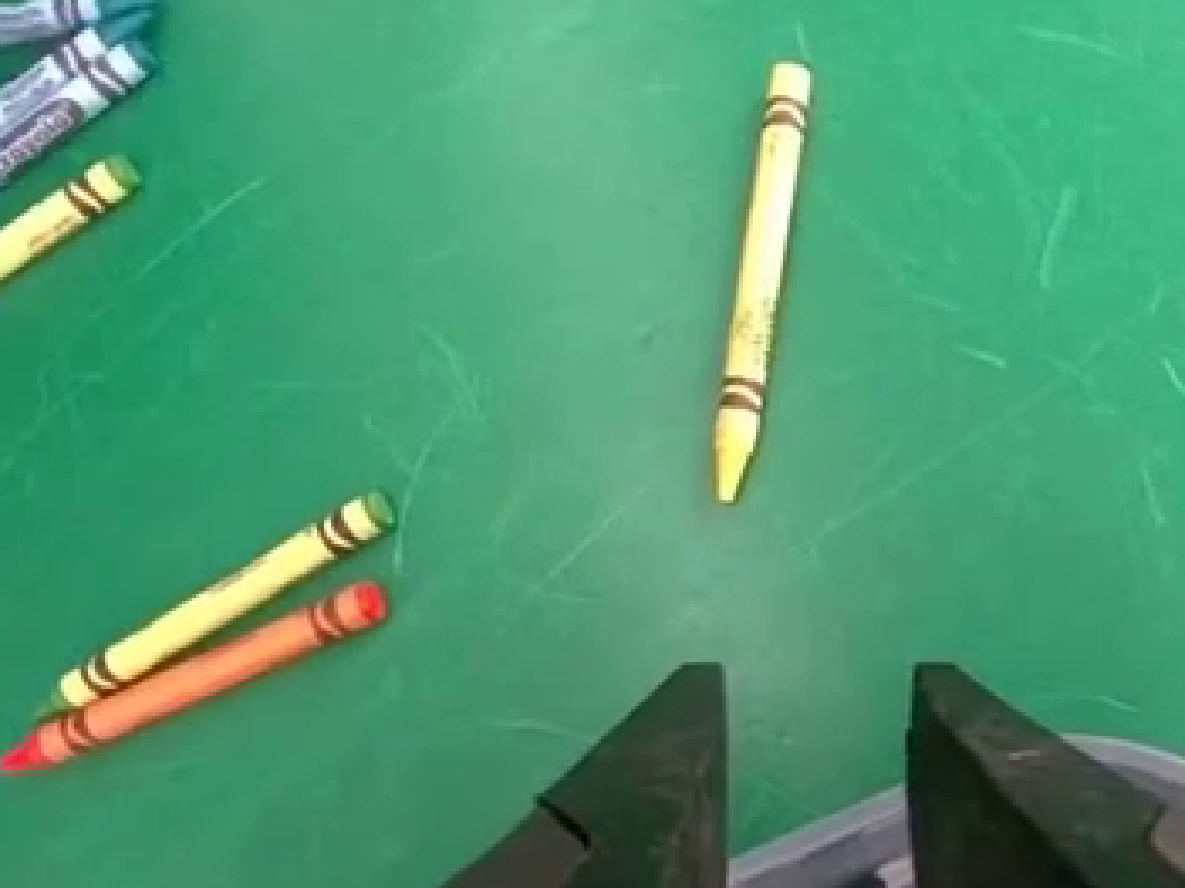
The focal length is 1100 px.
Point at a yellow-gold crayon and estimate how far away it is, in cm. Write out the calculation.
Position in the image: (359, 518)
Endpoints: (45, 707), (385, 506)
Span in pixels = √((385 - 45)² + (707 - 506)²) = 395 px
Real span ≈ 8.7 cm
Depth = focal length × real span / span in pixels = 1100 × 8.7 / 395 = 24.2 cm
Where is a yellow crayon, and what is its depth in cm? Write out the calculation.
Position in the image: (744, 396)
Endpoints: (726, 502), (791, 61)
Span in pixels = √((791 - 726)² + (502 - 61)²) = 446 px
Real span ≈ 9.4 cm
Depth = focal length × real span / span in pixels = 1100 × 9.4 / 446 = 23.2 cm
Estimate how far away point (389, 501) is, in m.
0.234
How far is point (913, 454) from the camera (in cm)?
21.8
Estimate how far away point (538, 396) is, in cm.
23.3
